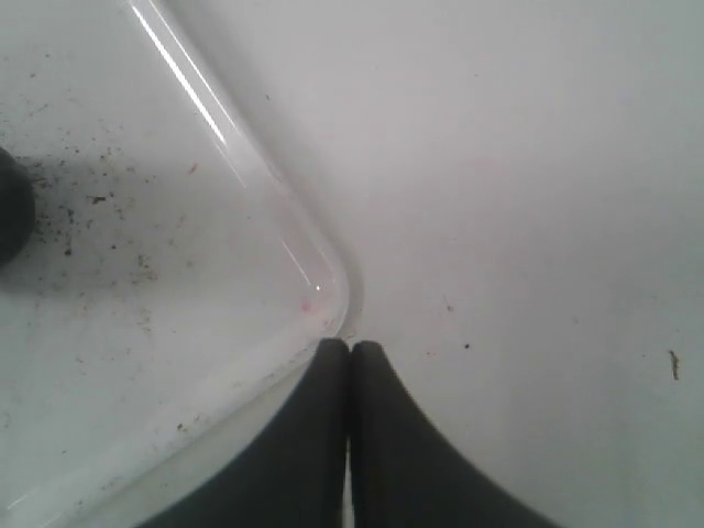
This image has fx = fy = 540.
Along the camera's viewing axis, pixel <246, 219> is 10 inches out.
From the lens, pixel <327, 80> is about 11 inches away.
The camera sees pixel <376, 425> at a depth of 3 inches.
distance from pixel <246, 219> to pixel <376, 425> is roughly 7 inches
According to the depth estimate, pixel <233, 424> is 9 inches from the camera.
